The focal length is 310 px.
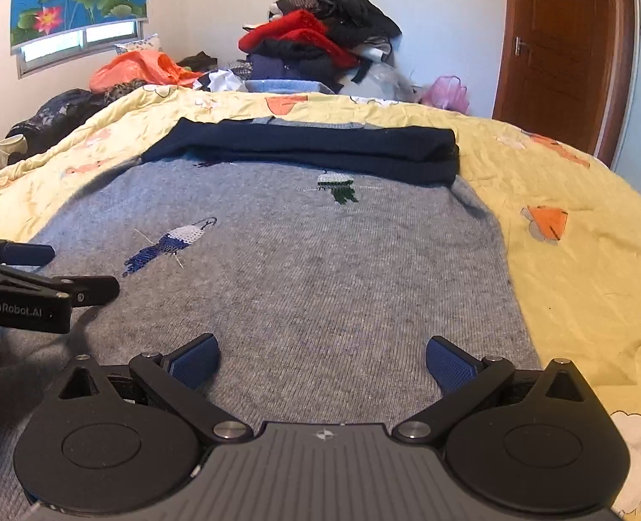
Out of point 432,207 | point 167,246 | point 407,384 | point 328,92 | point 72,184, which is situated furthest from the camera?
point 328,92

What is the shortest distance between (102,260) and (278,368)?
160mm

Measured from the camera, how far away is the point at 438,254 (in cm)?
19.9

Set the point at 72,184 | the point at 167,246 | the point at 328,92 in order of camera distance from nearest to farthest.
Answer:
the point at 167,246 → the point at 72,184 → the point at 328,92

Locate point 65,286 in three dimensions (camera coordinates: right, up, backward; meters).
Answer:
(-0.135, -0.013, -0.125)

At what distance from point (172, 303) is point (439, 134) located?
318 mm

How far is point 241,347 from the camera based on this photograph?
0.458 feet

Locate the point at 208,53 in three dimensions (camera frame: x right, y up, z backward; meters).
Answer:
(-1.002, 1.858, -2.241)

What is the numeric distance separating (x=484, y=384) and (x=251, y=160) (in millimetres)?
321

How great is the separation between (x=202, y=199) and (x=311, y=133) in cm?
16.9

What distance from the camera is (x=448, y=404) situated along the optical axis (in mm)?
63

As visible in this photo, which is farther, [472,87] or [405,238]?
[472,87]

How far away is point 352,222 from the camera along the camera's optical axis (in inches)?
8.89

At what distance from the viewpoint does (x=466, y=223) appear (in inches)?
9.20

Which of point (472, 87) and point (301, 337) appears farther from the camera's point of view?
point (472, 87)

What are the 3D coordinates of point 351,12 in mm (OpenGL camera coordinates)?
(184, 1491, -1443)

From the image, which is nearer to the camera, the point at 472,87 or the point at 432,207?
the point at 432,207

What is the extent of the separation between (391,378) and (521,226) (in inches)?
7.34

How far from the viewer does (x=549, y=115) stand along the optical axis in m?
1.604

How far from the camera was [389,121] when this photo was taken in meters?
0.476

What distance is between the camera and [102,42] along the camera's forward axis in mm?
1423

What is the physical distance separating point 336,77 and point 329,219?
1.658 m

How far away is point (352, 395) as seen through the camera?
0.123 meters
